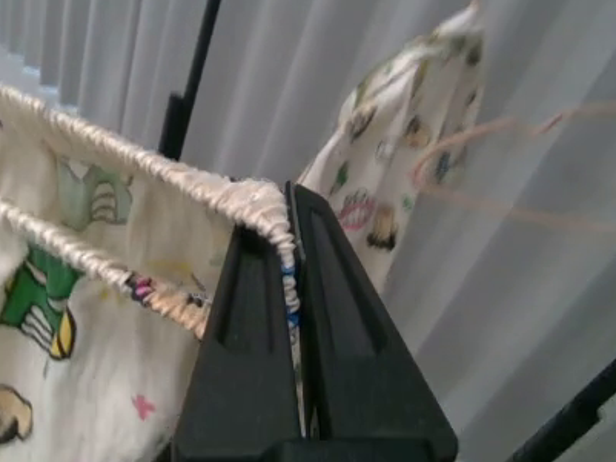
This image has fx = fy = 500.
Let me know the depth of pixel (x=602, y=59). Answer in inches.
37.3 inches or so.

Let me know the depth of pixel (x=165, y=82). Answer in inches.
64.0 inches or so.

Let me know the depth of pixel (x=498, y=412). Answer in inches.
47.6 inches or so.

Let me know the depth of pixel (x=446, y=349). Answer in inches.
50.1 inches or so.

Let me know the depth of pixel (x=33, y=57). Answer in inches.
87.3 inches or so.

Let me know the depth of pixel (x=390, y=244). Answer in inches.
27.5 inches or so.

